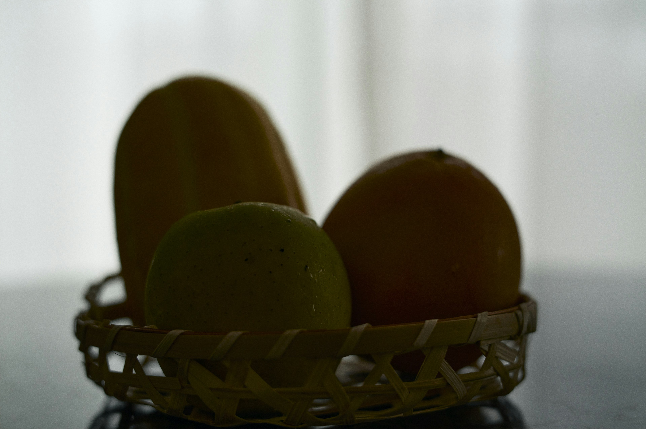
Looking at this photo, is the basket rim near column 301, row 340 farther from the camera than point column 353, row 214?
No.
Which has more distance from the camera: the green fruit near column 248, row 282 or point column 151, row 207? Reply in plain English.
Given point column 151, row 207 and the green fruit near column 248, row 282, the farther one from the lens is point column 151, row 207.
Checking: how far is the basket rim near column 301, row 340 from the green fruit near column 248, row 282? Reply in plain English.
Going straight from the basket rim near column 301, row 340 to the green fruit near column 248, row 282 covers 0.038 m.
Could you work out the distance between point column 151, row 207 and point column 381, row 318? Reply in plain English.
The real-world distance between point column 151, row 207 and point column 381, row 318 is approximately 0.165 m.
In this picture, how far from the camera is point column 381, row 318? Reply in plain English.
In this image, the depth of point column 381, row 318 is roughly 0.344 m.
